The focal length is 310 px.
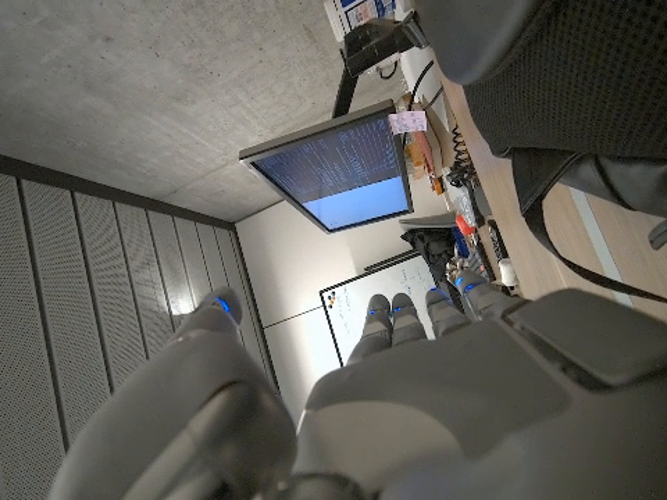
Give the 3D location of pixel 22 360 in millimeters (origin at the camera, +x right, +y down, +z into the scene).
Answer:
(-1109, 366, 1135)

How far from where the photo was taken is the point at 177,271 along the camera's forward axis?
192.1 centimetres

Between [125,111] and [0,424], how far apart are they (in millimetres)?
1101

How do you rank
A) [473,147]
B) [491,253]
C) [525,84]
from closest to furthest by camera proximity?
1. [525,84]
2. [473,147]
3. [491,253]

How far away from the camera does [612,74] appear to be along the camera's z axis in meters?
0.109

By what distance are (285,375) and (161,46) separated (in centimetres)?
203.4

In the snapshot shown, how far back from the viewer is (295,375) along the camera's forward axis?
7.820ft

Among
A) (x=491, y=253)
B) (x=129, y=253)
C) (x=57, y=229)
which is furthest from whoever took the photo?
(x=129, y=253)

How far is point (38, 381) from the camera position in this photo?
115.1cm

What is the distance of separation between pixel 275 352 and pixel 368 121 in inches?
83.21

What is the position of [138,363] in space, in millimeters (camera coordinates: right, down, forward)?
(-939, 506, 1506)

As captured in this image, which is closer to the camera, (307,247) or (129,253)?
(129,253)

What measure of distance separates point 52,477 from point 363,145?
1.459 metres

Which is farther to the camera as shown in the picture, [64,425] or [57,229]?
[57,229]

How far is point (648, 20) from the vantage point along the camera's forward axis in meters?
0.088

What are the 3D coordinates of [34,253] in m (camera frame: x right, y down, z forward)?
(-1.196, 0.016, 1.287)

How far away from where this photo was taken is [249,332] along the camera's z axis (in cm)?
233.8

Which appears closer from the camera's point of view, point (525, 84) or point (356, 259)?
point (525, 84)

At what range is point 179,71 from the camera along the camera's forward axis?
4.008 ft

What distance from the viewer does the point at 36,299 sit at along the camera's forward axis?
4.075 feet

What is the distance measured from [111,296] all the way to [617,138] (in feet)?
6.010

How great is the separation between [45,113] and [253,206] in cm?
136.6

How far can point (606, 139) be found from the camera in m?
0.133
